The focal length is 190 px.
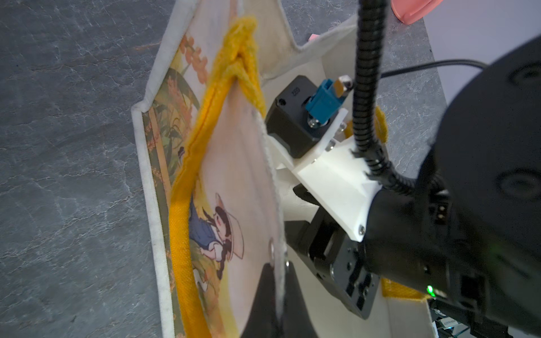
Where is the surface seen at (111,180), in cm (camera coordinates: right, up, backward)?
(-20.7, -1.6, -24.4)

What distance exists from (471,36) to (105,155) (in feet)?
2.634

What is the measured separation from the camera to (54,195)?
0.224 m

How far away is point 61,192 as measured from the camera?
0.226 m

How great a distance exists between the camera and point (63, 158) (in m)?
0.230

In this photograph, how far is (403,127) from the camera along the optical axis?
1.471 ft

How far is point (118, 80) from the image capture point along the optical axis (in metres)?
0.258

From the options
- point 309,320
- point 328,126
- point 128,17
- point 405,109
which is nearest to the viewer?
point 309,320

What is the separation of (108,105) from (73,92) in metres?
0.038

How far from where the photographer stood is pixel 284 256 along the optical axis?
7.8 cm

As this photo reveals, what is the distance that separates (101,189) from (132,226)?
0.188ft

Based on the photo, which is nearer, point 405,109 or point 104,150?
point 104,150

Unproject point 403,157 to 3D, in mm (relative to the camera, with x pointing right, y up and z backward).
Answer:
(304, 20, -437)

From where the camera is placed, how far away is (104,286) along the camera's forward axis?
0.231m

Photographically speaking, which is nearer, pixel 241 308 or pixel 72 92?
pixel 241 308

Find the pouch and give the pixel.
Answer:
[243, 164]

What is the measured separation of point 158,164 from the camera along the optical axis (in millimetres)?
250

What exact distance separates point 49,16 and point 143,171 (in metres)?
0.214
